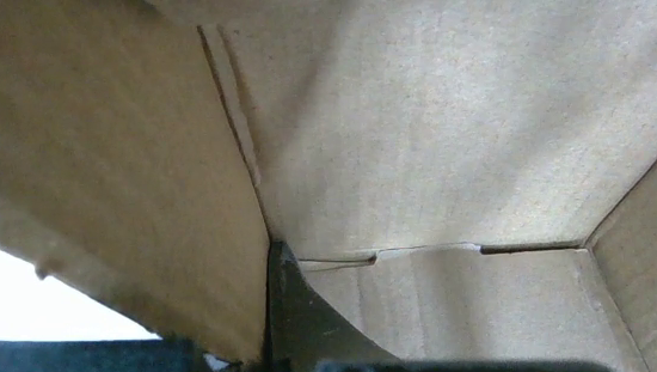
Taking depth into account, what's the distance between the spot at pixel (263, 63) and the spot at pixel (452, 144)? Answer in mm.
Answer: 70
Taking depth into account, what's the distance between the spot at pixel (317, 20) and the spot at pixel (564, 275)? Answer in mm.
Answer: 157
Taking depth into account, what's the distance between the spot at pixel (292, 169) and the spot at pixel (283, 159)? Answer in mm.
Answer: 5
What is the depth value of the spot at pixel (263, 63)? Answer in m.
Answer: 0.134
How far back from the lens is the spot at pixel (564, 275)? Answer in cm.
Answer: 22.3
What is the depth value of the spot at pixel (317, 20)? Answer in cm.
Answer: 12.8
